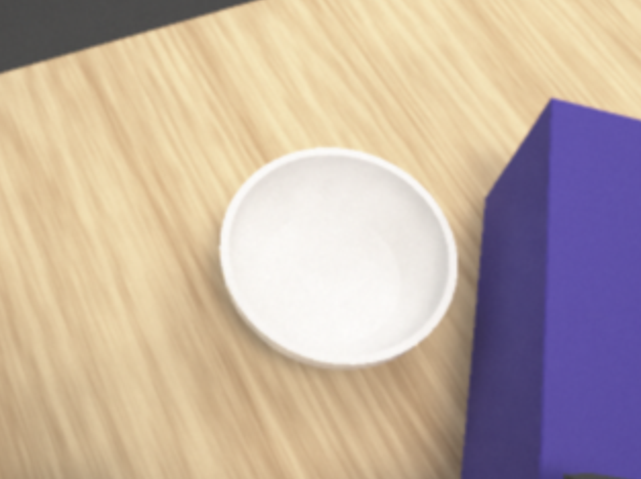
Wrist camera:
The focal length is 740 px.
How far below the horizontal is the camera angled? 61 degrees
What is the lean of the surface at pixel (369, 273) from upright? 90 degrees
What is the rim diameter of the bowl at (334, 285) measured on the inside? 3.0 inches
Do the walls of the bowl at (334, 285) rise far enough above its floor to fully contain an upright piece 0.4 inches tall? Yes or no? yes
